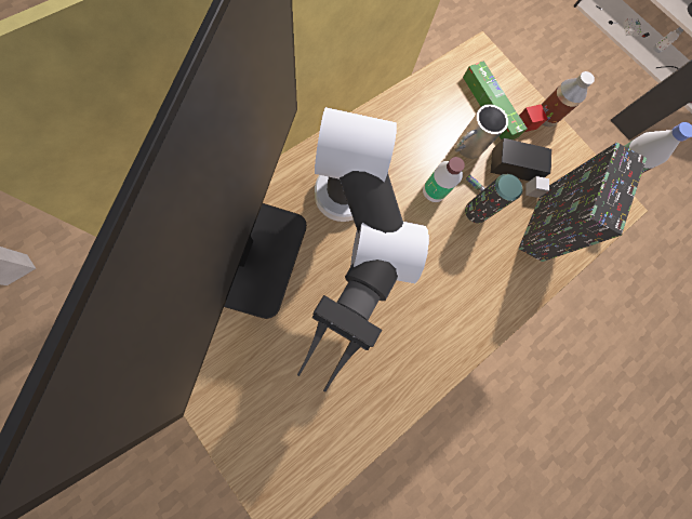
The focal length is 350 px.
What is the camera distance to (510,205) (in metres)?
0.772

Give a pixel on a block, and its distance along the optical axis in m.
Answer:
[521,160], 0.745 m

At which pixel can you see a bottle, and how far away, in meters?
(443,180), 0.669 meters

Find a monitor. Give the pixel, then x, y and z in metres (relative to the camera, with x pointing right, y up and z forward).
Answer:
(167,261), at (-0.170, -0.002, 0.329)

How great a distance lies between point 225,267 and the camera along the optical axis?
0.517 meters

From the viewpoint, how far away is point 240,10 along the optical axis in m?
0.324

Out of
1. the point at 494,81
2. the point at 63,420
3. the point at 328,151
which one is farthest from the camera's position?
the point at 494,81

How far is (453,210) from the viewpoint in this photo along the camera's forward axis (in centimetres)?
75.4

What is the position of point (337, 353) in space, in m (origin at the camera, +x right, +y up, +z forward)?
(-0.015, -0.179, 0.661)

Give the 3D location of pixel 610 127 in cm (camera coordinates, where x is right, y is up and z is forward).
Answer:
(134.3, 67.3, 175.6)

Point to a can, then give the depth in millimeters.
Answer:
[494,198], 642 millimeters

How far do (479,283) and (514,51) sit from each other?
5.497 feet

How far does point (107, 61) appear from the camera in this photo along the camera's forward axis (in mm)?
513

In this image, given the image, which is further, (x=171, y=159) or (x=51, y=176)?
(x=51, y=176)

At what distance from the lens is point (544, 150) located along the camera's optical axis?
75.6cm

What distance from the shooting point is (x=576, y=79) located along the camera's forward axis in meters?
0.726

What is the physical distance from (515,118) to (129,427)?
88.9 cm

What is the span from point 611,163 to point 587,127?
4.837 ft

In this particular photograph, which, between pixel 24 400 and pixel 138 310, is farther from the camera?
pixel 138 310

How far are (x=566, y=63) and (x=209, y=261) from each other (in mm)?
2179

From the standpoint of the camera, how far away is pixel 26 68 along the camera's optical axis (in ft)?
1.495
